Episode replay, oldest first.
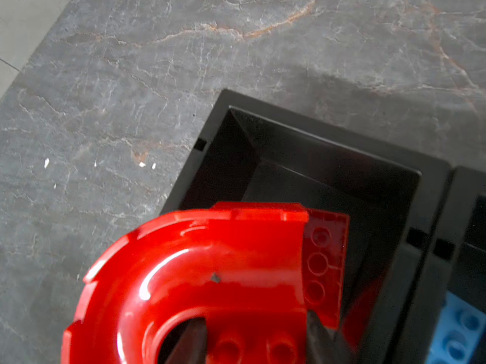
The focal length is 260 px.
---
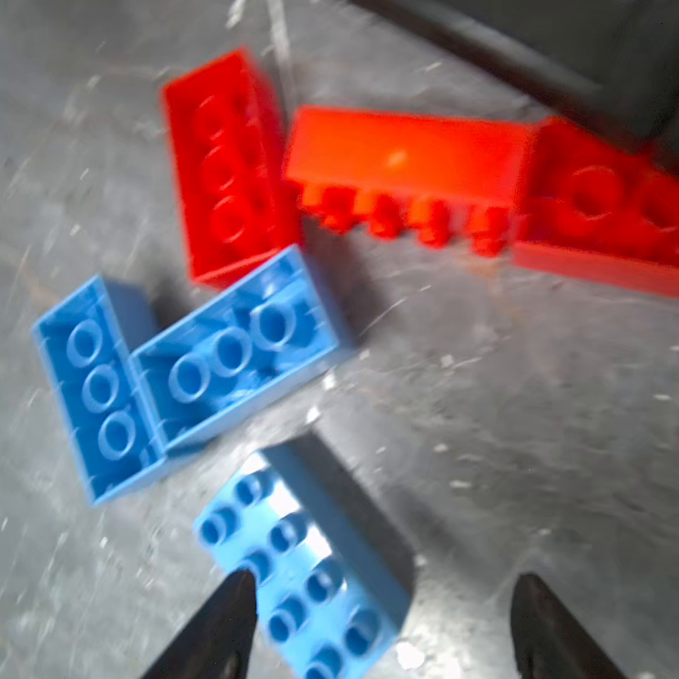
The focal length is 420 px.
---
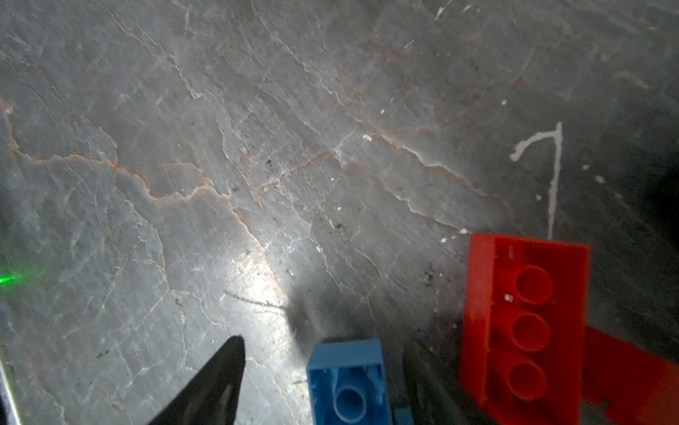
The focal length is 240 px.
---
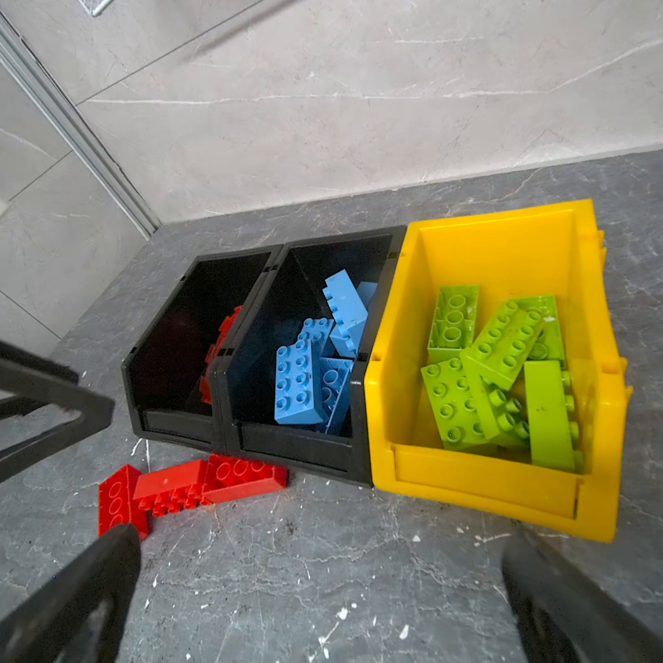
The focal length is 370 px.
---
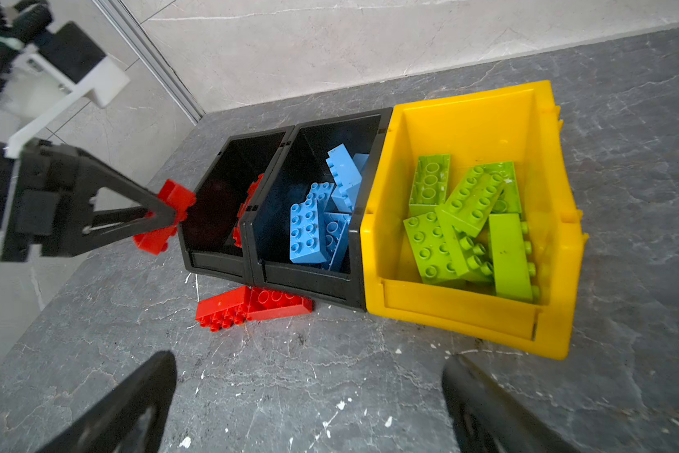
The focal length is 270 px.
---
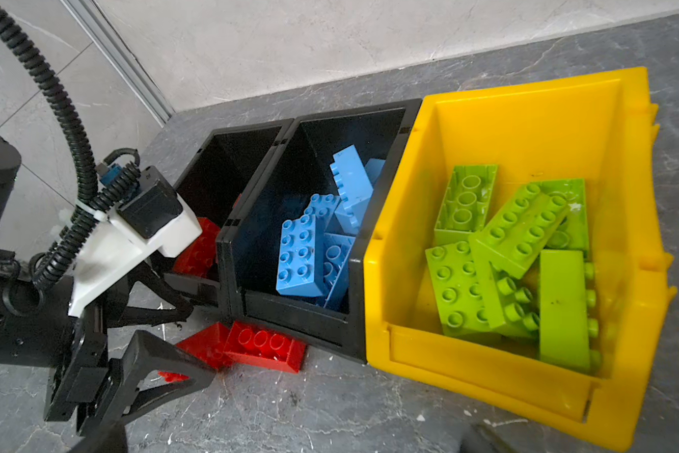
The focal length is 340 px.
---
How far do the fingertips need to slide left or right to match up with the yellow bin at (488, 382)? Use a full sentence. Seen from the wrist camera, the yellow bin at (488, 382) is offset from the fingertips by 4.0 inches right.
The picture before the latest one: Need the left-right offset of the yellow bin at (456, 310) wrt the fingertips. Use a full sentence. Centering the tool tip on the yellow bin at (456, 310) calls for a sideways translation of 3.9 inches right.
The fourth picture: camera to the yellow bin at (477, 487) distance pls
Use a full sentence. The yellow bin at (477, 487) has a depth from the camera of 7.9 inches.
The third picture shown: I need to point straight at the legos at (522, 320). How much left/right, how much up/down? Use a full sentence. The sideways and vertical offset from the gripper's axis to the legos at (522, 320) is 3.0 inches right and 0.5 inches up.
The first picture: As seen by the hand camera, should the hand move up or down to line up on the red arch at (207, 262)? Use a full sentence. Judging by the wrist camera, the tool tip reaches alignment with the red arch at (207, 262) by moving up.
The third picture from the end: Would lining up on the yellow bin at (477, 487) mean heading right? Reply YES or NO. YES
